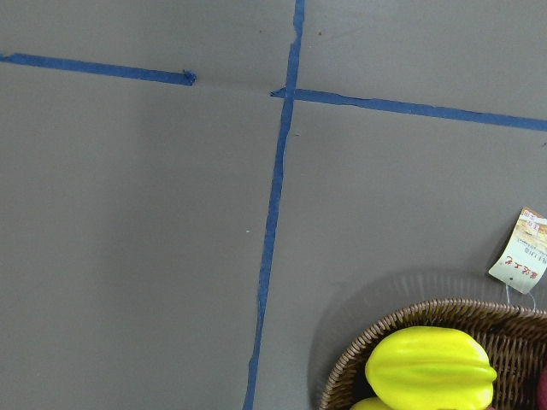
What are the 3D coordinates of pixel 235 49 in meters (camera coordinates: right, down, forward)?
(-0.036, -0.142, 0.363)

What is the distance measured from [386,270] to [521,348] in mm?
144

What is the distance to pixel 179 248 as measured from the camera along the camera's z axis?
36.9 centimetres

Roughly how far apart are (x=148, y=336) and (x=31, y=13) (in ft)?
1.045

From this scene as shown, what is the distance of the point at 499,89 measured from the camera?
365 mm

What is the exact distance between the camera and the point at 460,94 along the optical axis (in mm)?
365

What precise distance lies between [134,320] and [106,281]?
0.149 feet

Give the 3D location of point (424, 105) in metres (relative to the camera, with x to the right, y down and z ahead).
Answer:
(0.138, -0.091, 0.365)

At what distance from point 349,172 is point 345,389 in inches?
7.63

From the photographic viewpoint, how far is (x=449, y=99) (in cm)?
36.5

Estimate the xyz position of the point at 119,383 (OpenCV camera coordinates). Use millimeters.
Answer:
(-147, 170, 374)

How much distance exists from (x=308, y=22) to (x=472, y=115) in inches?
6.86

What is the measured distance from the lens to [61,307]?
37.1 centimetres

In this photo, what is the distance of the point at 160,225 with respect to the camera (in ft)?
1.209

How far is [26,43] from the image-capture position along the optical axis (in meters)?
0.363

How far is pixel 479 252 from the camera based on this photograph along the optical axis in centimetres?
36.9

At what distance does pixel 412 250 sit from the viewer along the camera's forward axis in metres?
0.369

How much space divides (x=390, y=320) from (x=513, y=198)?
6.62 inches
